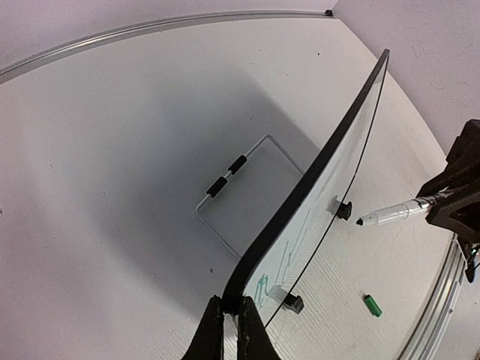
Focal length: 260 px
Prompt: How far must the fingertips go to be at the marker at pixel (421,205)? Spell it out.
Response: four inches

